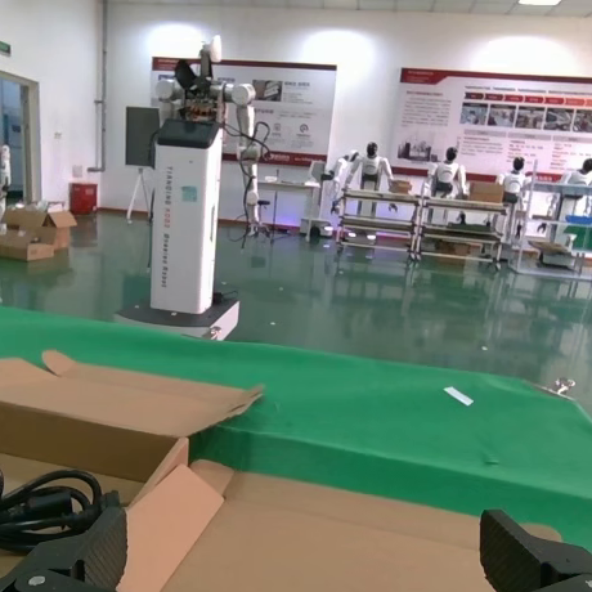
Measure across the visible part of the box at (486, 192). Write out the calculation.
Actual span ~ 33.9 cm
Opposite edges: (470, 190), (502, 194)
Span in pixels = sqrt((502 - 470)**2 + (194 - 190)**2) = 32 px
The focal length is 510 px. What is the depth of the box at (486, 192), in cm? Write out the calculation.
Depth = focal length * actual span / span in pixels = 510 * 33.9 / 32 = 540.3 cm
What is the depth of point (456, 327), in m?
3.547
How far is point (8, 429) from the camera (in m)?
0.480
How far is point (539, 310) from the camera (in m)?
4.087
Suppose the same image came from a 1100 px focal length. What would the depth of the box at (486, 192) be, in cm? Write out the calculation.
Depth = focal length * actual span / span in pixels = 1100 * 33.9 / 32 = 1165.3 cm
